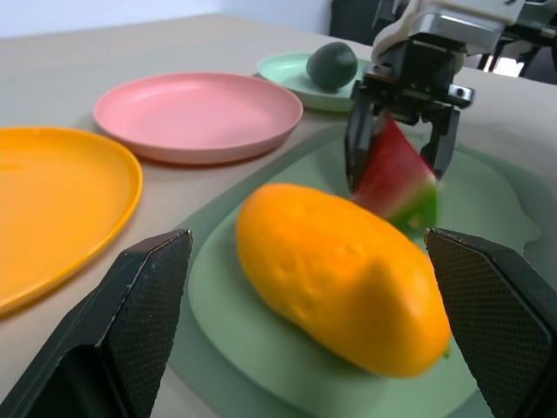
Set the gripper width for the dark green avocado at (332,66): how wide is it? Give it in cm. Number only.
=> 5.6
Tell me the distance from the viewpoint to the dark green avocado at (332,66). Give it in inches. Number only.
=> 15.2
